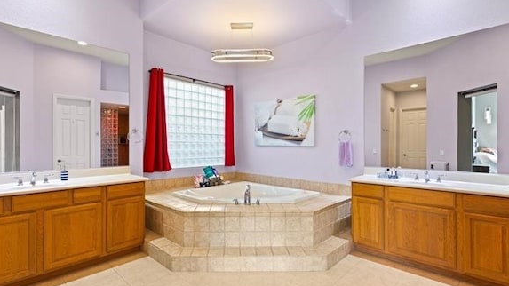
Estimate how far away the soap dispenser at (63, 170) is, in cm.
284.0
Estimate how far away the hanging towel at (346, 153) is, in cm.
350.4
